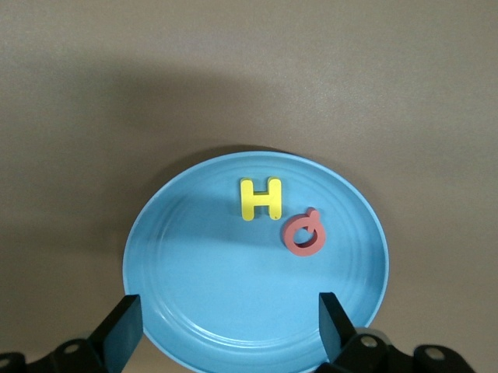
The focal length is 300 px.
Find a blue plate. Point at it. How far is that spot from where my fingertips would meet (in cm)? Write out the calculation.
Where the fingertips would meet: at (230, 297), depth ≈ 16.4 cm
Blue plate: at (230, 298), depth ≈ 24.9 cm
Ahead = object depth - fingertip depth = 24.9 - 16.4 = 8.5 cm
Right of the fingertips ≈ -0.6 cm
Down from the fingertips ≈ 3.2 cm
Total distance = sqrt(ahead^2 + right^2 + down^2) = sqrt(8.5^2 + (-0.6)^2 + 3.2^2) = 9.1 cm
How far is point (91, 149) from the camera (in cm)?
21.6
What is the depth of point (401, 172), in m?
0.23
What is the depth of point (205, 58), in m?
0.20
